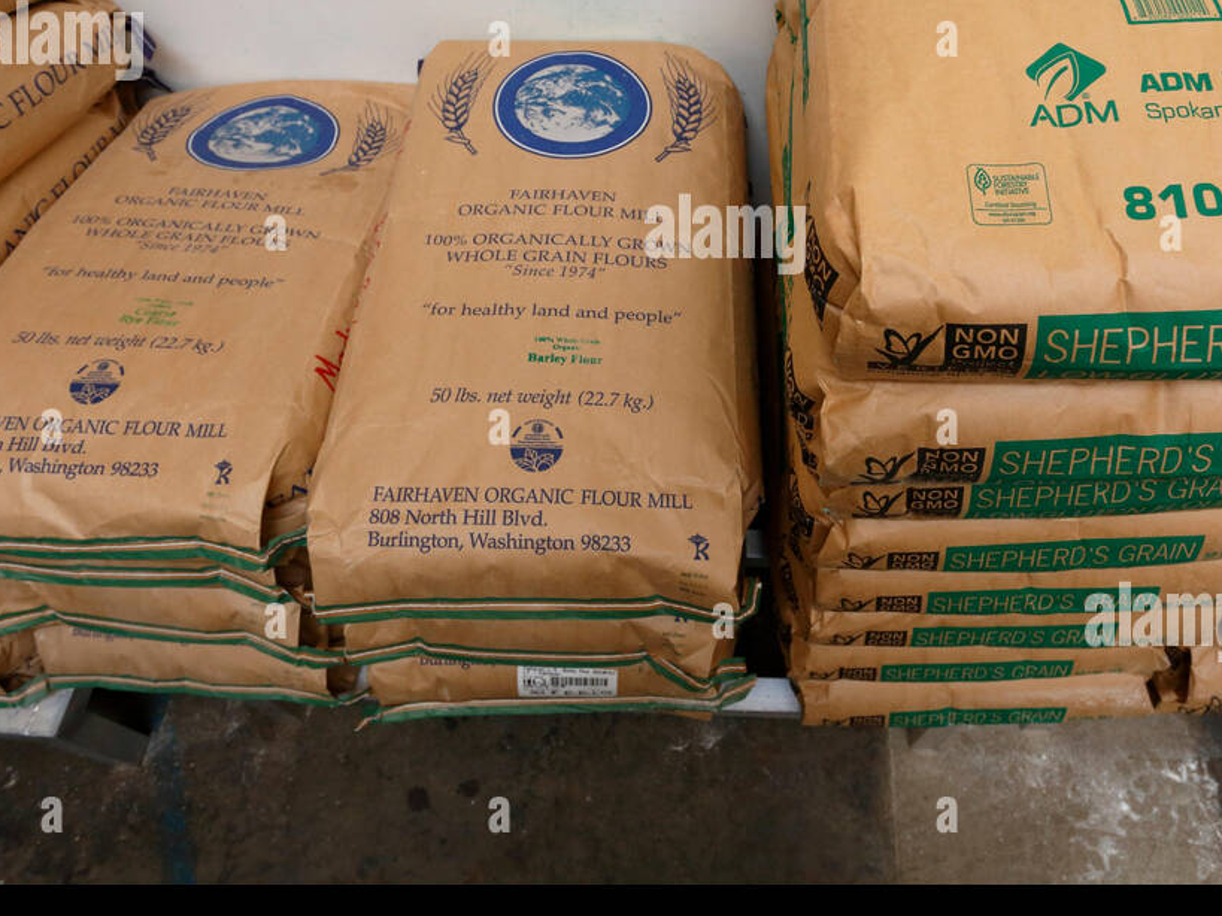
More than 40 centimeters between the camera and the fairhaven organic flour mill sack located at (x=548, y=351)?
Yes.

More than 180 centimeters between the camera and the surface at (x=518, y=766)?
No.

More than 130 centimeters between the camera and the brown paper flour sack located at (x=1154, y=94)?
No.

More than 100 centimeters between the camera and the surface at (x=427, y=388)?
No.

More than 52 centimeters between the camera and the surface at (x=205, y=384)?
Yes.

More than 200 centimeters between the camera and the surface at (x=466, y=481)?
No.

